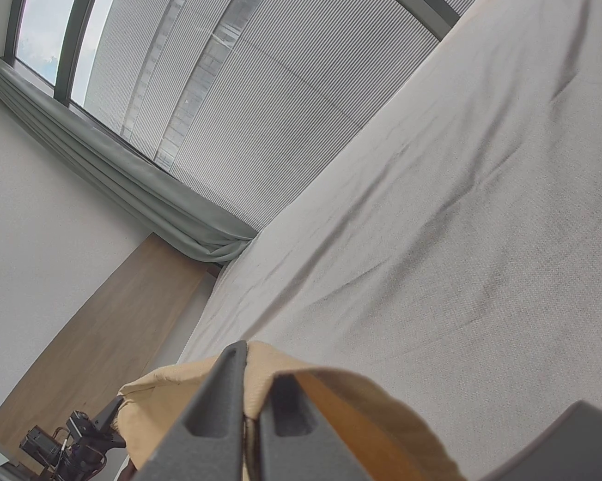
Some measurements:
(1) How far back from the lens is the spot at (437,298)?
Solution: approx. 23.7 cm
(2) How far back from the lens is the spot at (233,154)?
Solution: approx. 112.2 cm
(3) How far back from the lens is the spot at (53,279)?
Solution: approx. 71.7 cm
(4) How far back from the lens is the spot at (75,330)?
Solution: approx. 67.8 cm
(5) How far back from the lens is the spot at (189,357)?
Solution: approx. 76.4 cm
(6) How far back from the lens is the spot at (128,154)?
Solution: approx. 100.0 cm
